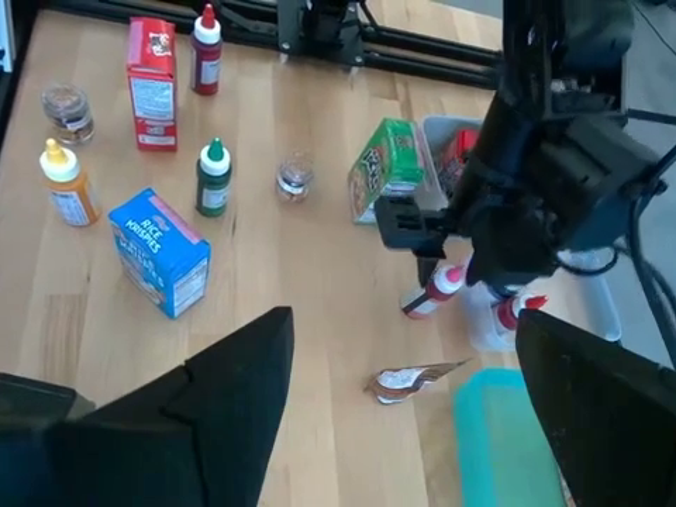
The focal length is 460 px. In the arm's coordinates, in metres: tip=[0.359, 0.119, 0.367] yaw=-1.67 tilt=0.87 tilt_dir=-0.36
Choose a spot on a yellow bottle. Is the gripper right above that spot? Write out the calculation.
Yellow bottle: at (73, 197)
Going straight down, the gripper lands at: (259, 445)
Gap right in the image ≈ -0.196 m
Gap up in the image ≈ 0.201 m
Image right, in the arm's axes = (cos(yaw), sin(yaw)) = (cos(-1.67), sin(-1.67)) = (-0.099, -0.995)
Image up, in the arm's axes = (-sin(yaw), cos(yaw)) = (0.995, -0.099)
Move = gap right × image right + gap up × image up = -0.196 × (-0.099, -0.995) + 0.201 × (0.995, -0.099) = (0.219, 0.175) m
Goal = tip + move = (0.359, 0.119) + (0.219, 0.175) = (0.578, 0.294) m
Distance to move = √(0.219² + 0.175²) = 0.280 m
Lined up (within 0.02 m)? 0.280 ≥ 0.02, so no
